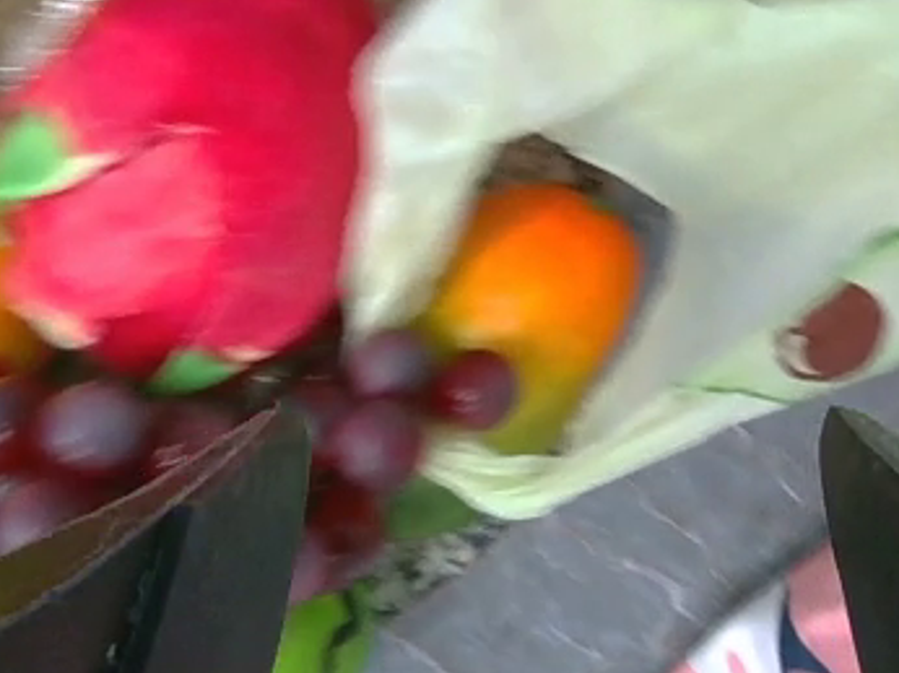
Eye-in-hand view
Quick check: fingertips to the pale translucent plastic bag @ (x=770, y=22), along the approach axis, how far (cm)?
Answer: Around 9.7 cm.
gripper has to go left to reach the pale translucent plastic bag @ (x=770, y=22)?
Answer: Nope.
